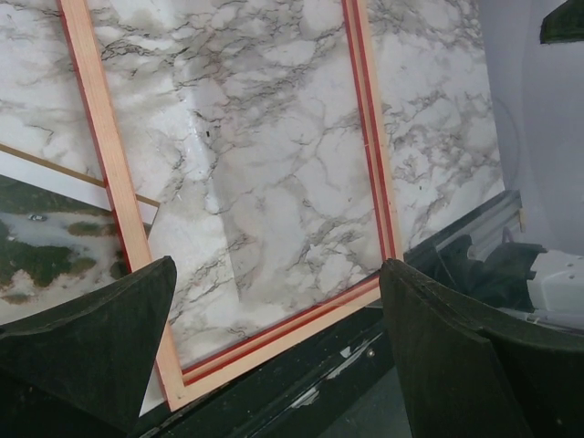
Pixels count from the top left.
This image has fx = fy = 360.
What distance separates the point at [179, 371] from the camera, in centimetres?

30.7cm

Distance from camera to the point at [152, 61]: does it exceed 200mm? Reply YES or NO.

YES

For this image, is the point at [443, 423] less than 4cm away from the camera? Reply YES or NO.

NO

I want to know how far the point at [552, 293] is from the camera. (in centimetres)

41.5cm

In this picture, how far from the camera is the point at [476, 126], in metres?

0.641m

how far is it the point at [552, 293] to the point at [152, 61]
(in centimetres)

49.5cm

